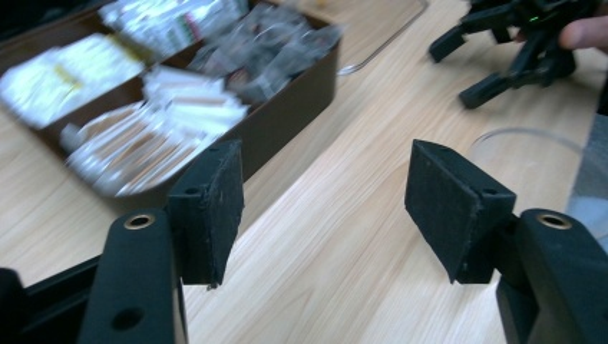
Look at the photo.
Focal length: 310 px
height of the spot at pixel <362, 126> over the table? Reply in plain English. It's 0.0 cm up.
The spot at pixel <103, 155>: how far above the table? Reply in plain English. Its height is 5.2 cm.
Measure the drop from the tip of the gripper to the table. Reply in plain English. I'd estimate 12.2 cm.
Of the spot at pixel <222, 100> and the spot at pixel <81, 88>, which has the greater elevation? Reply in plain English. The spot at pixel <222, 100> is higher.
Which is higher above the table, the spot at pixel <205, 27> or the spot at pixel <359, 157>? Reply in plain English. It's the spot at pixel <205, 27>.
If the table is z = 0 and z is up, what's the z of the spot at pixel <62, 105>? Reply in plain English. Its height is 3.4 cm.
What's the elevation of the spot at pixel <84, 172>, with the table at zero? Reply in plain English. Its height is 5.3 cm.
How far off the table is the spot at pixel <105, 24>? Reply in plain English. It's 4.9 cm up.
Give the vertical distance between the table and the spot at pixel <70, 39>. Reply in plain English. It's 4.6 cm up.
